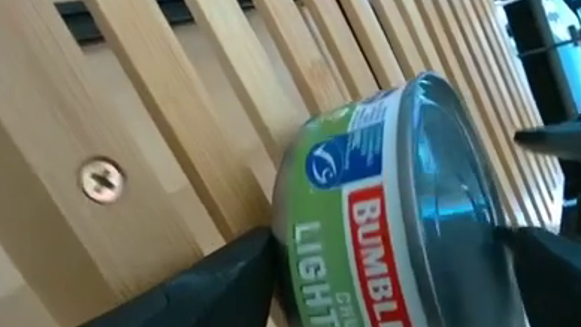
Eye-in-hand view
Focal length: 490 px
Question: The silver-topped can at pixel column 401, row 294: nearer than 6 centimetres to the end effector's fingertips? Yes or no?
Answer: Yes.

